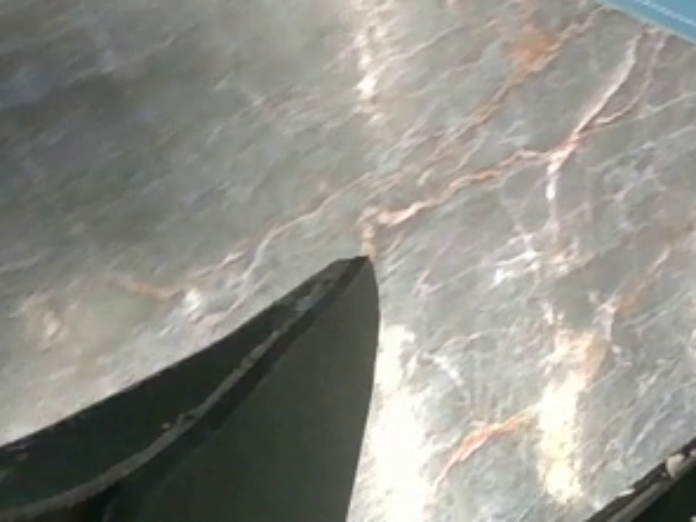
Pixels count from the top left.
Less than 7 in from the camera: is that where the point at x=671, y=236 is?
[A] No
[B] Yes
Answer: [A]
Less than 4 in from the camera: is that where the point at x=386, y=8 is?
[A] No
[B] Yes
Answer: [A]
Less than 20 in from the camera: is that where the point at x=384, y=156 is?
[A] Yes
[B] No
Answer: [A]
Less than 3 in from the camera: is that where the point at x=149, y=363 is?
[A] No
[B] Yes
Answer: [A]
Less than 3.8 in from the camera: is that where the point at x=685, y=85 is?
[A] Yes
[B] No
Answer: [B]
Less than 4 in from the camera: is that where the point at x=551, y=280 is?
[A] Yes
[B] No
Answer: [B]
